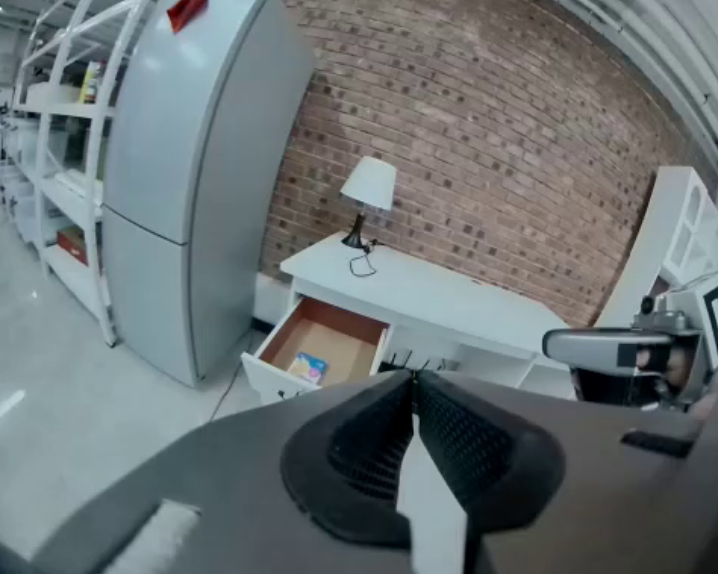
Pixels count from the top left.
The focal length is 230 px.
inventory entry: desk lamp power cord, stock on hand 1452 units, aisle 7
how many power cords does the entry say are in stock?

the entry lists 1452 units in stock.

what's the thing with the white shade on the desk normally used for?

lighting up a room or desk

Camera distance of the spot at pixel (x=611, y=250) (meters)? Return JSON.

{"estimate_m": 0.897}

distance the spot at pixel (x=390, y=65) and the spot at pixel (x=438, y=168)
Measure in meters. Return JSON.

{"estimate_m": 0.570}

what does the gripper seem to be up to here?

it looks like it's working around an open drawer in the white desk, maybe to handle the small packet inside or shut it.

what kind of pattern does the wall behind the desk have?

brown bricks with scattered darker ones

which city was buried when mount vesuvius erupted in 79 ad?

pompeii was buried by the eruption, along with nearby herculaneum.

